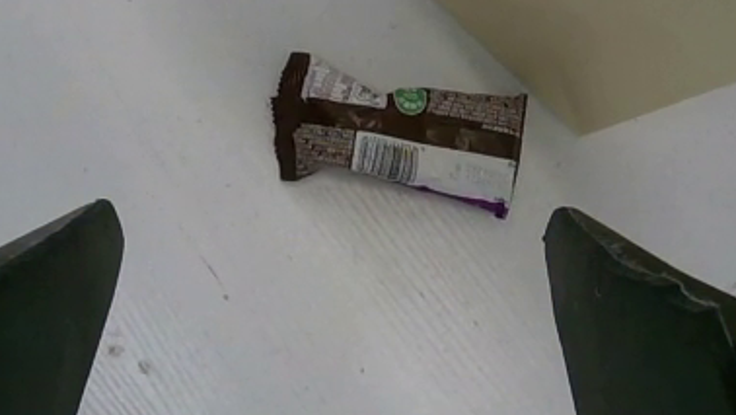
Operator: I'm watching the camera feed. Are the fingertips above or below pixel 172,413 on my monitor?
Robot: In the shot, the fingertips are above pixel 172,413.
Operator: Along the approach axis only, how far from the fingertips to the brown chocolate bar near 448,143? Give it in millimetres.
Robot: In the gripper's forward direction, the gap from the tips to the brown chocolate bar near 448,143 measures 143 millimetres.
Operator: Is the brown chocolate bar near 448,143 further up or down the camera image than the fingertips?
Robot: In the camera image, the brown chocolate bar near 448,143 appears further up.
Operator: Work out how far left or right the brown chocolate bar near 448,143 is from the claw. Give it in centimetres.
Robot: The left/right displacement of the brown chocolate bar near 448,143 relative to the tool tip is 4.5 centimetres right.
